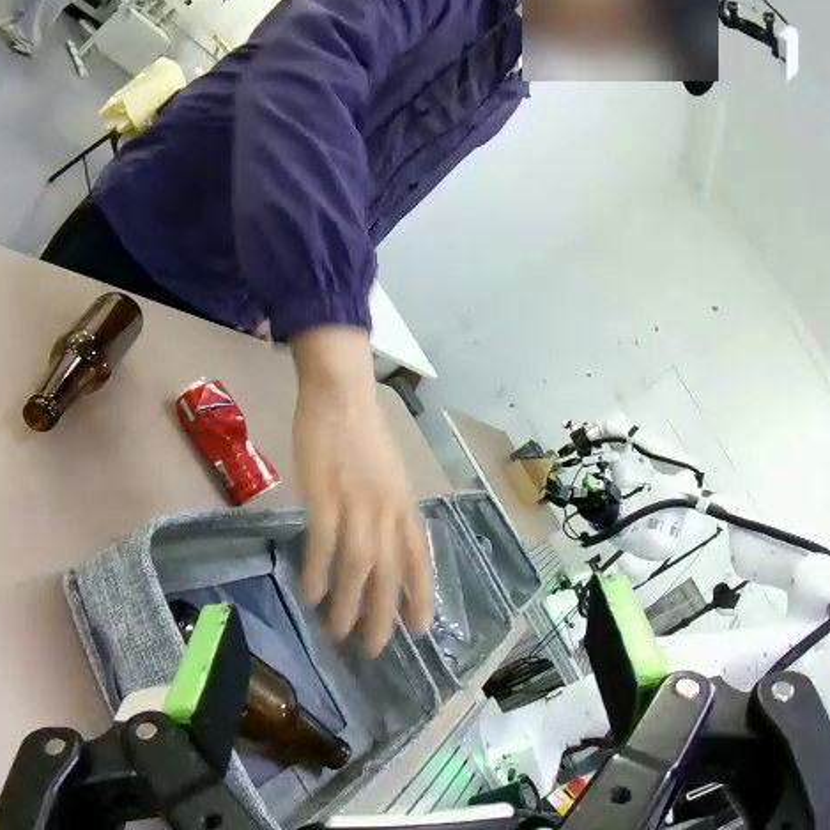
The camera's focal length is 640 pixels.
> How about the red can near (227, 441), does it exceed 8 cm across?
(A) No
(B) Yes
(A) No
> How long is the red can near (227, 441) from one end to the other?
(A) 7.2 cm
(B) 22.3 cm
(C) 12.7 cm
(C) 12.7 cm
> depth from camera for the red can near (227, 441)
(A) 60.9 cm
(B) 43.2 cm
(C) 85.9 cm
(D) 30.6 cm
(A) 60.9 cm
